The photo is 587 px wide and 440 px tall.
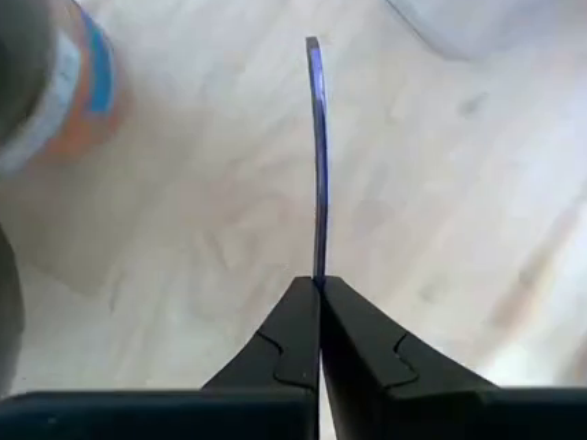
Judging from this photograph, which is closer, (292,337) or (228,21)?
(292,337)

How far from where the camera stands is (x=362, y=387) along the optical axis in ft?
0.226

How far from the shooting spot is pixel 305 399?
3.6 cm

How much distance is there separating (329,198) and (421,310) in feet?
0.199

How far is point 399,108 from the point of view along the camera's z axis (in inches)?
6.23

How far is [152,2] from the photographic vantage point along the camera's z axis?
0.437 ft

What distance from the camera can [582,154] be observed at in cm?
17.8

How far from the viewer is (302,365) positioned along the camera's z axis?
6.5 centimetres

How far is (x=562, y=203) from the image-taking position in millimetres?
182

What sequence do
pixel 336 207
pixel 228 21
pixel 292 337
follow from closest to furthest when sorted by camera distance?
pixel 292 337 < pixel 228 21 < pixel 336 207

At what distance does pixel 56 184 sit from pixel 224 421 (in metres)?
0.129

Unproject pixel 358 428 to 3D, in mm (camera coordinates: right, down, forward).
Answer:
(10, 34, 72)

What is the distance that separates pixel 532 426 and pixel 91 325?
14.8cm

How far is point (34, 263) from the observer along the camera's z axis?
0.143 m

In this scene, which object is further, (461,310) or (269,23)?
(461,310)

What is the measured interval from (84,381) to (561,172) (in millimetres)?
197

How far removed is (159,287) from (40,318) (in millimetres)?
41

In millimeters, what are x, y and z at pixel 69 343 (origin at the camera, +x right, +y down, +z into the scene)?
(-79, 43, 151)

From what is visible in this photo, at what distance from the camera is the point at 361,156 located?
15.9cm

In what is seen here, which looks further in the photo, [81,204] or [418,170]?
[418,170]

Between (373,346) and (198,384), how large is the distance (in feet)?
0.375

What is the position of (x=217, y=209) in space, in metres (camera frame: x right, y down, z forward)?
(-0.026, -0.004, 0.152)

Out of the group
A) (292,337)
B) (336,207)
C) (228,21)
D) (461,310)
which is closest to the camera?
(292,337)
